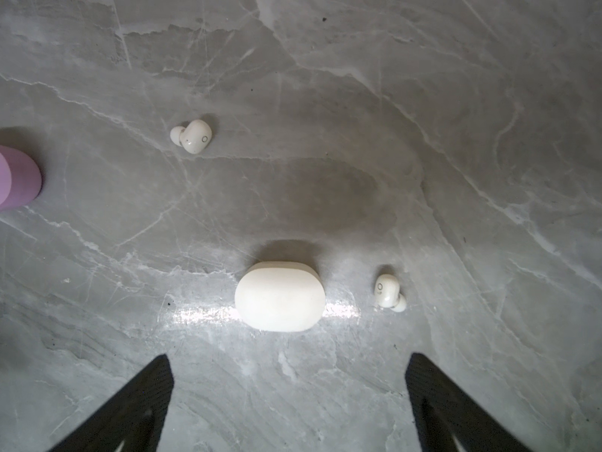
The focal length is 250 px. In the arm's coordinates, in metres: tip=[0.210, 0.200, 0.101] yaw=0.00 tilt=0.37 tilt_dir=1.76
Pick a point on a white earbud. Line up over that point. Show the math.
White earbud: at (192, 137)
Where the gripper would land: (290, 298)
Error right in the image ≈ -0.063 m
Error up in the image ≈ 0.095 m
Image right, in the arm's axes = (cos(yaw), sin(yaw)) = (cos(0.00), sin(0.00)) = (1.000, 0.000)
Image up, in the arm's axes = (-sin(yaw), cos(yaw)) = (0.000, 1.000)
Move = error right * image right + error up * image up = -0.063 * (1.000, 0.000) + 0.095 * (0.000, 1.000) = (-0.063, 0.095) m
New position = tip + move = (0.210, 0.200) + (-0.063, 0.095) = (0.147, 0.295) m
Distance to move = sqrt((-0.063)^2 + 0.095^2) = 0.114 m
Already lined up (within 0.02 m)? 0.114 >= 0.02, so no
